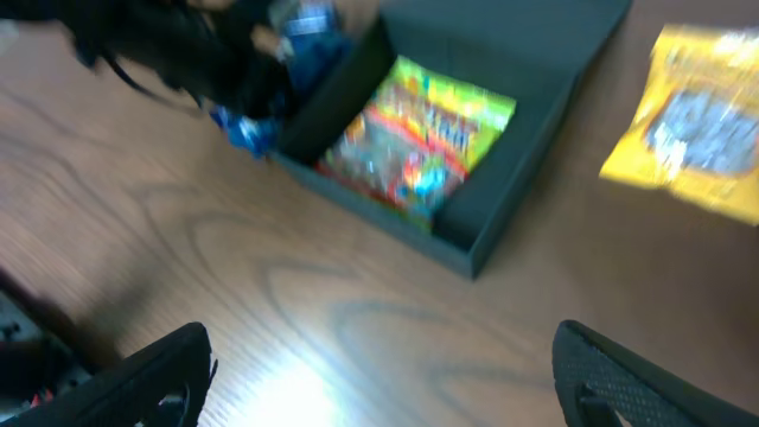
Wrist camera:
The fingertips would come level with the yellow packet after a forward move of 23.3 cm.
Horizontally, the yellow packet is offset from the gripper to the right.
